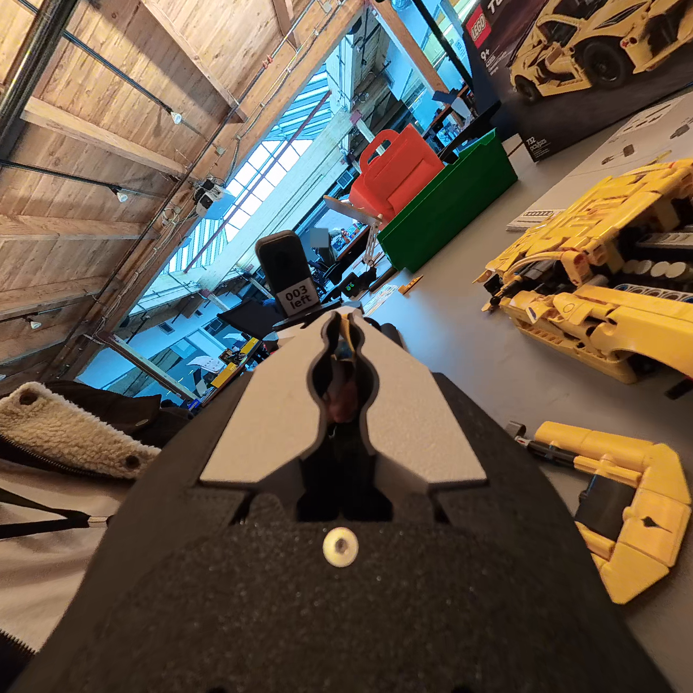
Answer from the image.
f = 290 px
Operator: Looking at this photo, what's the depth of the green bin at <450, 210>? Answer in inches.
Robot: 23.1
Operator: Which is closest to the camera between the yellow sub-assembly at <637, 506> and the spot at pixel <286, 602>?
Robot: spot at pixel <286, 602>
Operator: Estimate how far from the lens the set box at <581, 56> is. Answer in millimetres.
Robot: 387
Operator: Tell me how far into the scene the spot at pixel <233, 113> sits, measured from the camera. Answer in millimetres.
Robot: 4176
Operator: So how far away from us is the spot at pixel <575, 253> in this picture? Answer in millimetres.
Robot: 162
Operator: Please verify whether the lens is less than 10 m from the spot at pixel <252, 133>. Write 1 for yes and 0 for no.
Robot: 1
